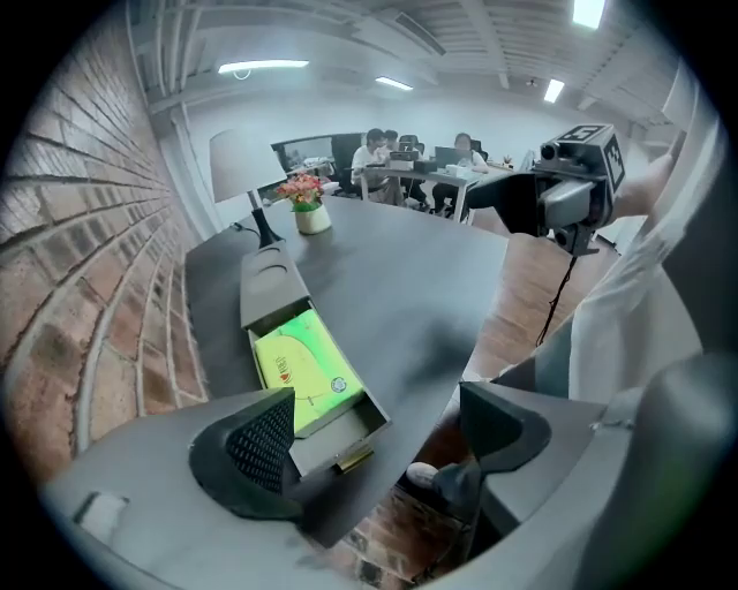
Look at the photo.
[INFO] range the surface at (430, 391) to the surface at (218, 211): 385.7 cm
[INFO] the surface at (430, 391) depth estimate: 21.5 cm
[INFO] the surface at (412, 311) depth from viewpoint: 31.0 cm
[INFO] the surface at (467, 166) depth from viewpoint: 122.0 cm
